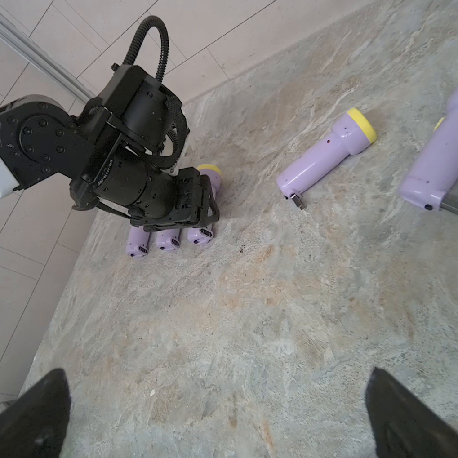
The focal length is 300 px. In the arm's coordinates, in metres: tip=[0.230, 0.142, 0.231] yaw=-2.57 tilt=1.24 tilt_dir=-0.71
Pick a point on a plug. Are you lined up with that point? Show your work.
Plug: at (299, 203)
Where the gripper would land if lowered straight down: (400, 436)
Gap right in the picture ≈ -0.038 m
Gap up in the picture ≈ 0.226 m
Picture right, in the arm's axes = (cos(yaw), sin(yaw)) = (cos(-2.57), sin(-2.57)) = (-0.841, -0.541)
Picture up, in the arm's axes = (-sin(yaw), cos(yaw)) = (0.541, -0.841)
Move = gap right * picture right + gap up * picture up = -0.038 * (-0.841, -0.541) + 0.226 * (0.541, -0.841) = (0.154, -0.170) m
Target = tip + move = (0.230, 0.142) + (0.154, -0.170) = (0.384, -0.028) m
Length of the move = sqrt(0.154^2 + (-0.170)^2) = 0.229 m
Lined up (within 0.02 m)? 0.229 >= 0.02, so no
